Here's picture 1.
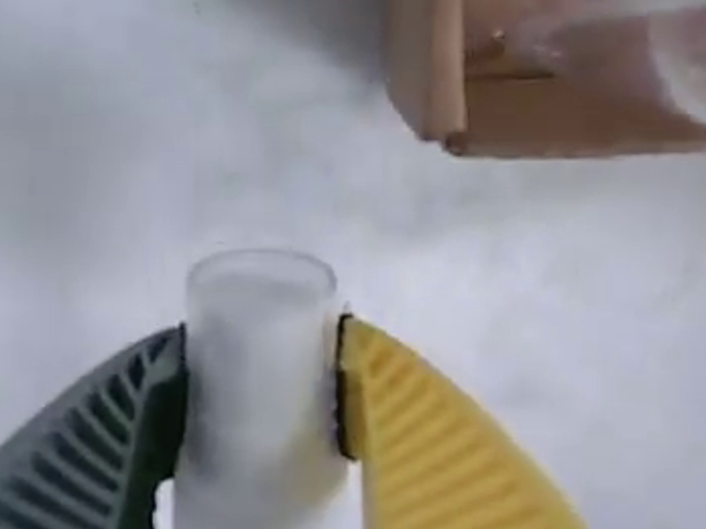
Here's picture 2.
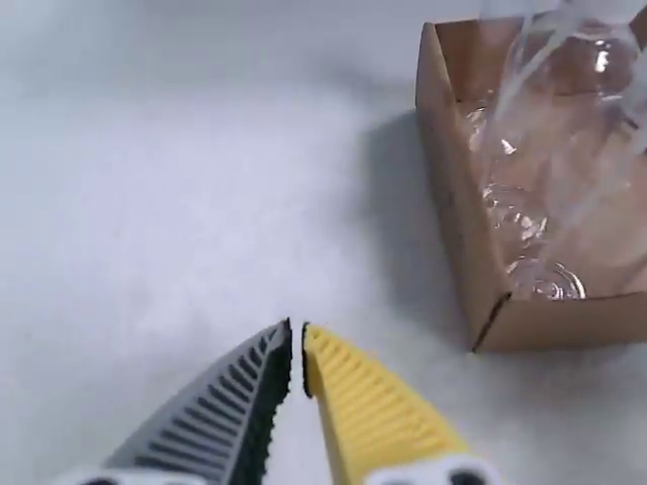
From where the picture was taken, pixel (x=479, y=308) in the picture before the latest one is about 18.9 centimeters away.
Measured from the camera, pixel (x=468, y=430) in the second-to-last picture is 11.3 centimeters away.
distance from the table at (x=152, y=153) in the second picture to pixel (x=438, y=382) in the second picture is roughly 23.2 centimeters
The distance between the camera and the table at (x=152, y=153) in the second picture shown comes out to 30.9 centimeters.
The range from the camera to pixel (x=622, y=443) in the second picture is 21.4 centimeters.
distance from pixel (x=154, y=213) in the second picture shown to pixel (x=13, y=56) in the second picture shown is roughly 23.4 centimeters
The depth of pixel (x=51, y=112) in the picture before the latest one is 17.5 centimeters.
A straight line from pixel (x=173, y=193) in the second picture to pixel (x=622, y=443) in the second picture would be 27.7 centimeters long.
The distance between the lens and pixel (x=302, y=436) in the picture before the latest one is 12.7 centimeters.
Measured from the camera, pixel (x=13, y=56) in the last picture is 38.3 centimeters away.
